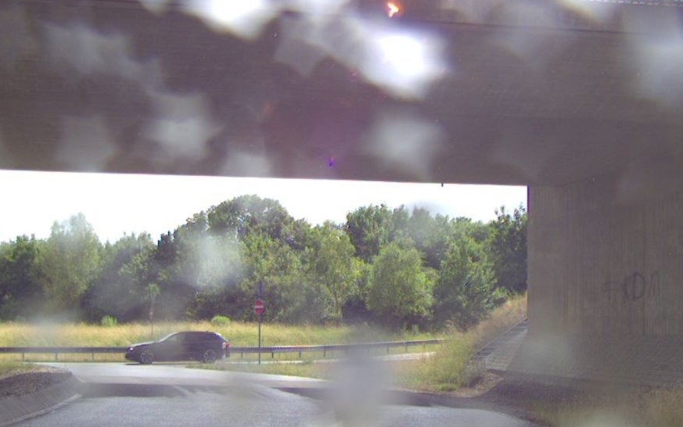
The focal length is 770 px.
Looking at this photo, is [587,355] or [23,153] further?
[587,355]

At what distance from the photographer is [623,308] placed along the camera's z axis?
2080 centimetres

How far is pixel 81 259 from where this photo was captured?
249 ft

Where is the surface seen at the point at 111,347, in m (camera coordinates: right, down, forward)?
(-12.50, 6.94, 40.19)

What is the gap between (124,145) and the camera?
18165mm

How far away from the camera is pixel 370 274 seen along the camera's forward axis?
6094cm

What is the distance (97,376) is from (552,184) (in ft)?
48.1

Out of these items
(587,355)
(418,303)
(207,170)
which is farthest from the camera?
(418,303)

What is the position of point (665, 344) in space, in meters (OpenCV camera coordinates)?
(7.27, 2.92, 18.35)

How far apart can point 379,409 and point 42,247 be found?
70634 millimetres

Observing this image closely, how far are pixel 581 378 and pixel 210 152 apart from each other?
10535 millimetres

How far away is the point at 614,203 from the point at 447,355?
270 inches

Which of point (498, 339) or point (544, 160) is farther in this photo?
point (498, 339)

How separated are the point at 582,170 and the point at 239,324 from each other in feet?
109

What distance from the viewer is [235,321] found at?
52.5 metres

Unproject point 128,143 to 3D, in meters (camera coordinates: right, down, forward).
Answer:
(-5.01, -1.58, 17.96)

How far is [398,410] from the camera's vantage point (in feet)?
42.0

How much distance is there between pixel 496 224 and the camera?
78095 mm

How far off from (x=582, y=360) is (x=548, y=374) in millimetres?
981

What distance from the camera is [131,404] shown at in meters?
12.1

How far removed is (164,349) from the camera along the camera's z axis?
115ft

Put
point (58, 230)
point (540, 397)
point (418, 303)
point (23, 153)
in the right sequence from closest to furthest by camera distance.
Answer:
1. point (540, 397)
2. point (23, 153)
3. point (418, 303)
4. point (58, 230)

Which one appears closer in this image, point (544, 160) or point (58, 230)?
point (544, 160)
